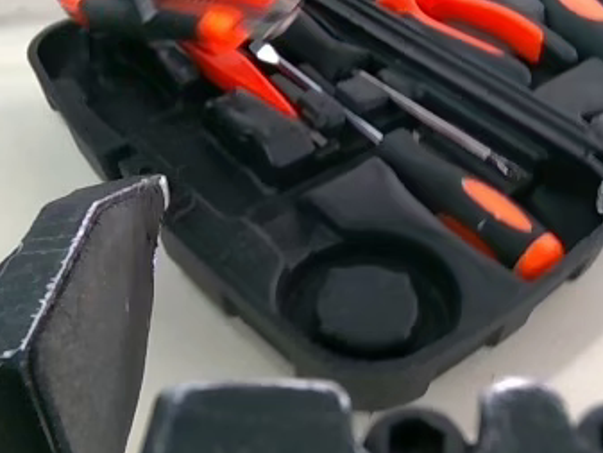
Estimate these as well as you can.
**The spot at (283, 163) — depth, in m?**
I'd say 0.272 m.

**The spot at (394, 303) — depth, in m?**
I'd say 0.224 m.

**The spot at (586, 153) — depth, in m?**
I'd say 0.263 m.

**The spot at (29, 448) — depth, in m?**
I'd say 0.063 m.

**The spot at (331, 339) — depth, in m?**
I'd say 0.216 m.

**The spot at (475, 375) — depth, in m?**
I'd say 0.229 m.

